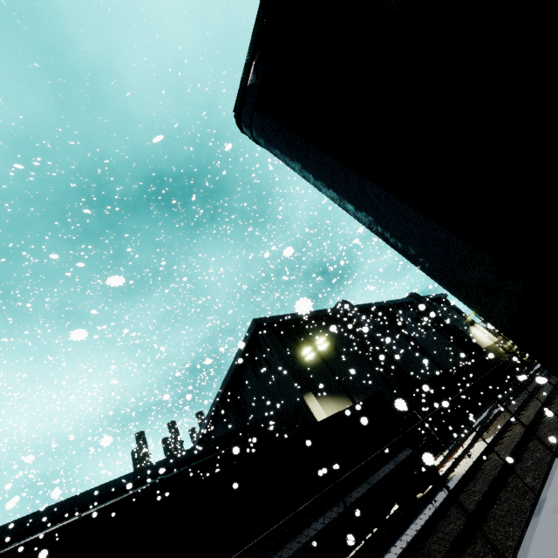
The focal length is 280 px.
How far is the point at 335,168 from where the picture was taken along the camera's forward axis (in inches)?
44.5

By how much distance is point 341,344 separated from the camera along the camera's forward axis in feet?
94.2

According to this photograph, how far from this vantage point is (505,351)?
4347 centimetres

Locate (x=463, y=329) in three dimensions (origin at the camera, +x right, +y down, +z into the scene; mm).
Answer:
(29081, 7906, 44000)

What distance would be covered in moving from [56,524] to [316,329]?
2393cm

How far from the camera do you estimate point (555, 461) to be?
657cm

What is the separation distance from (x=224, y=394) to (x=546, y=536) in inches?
1155

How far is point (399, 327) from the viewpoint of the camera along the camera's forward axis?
35719mm

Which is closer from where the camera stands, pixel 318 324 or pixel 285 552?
pixel 285 552

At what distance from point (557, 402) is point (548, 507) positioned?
7.81m

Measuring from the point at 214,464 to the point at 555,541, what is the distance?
2416 cm

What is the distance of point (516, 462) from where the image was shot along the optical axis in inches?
298

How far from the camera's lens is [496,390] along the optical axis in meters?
33.6

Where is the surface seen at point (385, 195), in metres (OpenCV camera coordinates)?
(0.37, -0.29, 0.96)

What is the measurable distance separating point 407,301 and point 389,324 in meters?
8.04

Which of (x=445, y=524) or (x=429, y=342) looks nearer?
(x=445, y=524)

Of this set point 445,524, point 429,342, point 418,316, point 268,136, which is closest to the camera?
point 268,136

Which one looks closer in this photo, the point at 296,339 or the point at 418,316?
the point at 296,339

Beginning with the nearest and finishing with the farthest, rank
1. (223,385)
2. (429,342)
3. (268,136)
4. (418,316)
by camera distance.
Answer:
(268,136), (223,385), (429,342), (418,316)

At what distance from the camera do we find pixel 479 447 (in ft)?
43.1

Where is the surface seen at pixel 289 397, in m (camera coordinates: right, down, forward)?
(0.90, 9.77, 23.08)

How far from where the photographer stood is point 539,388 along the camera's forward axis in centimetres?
1574

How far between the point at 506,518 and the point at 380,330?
29771 millimetres
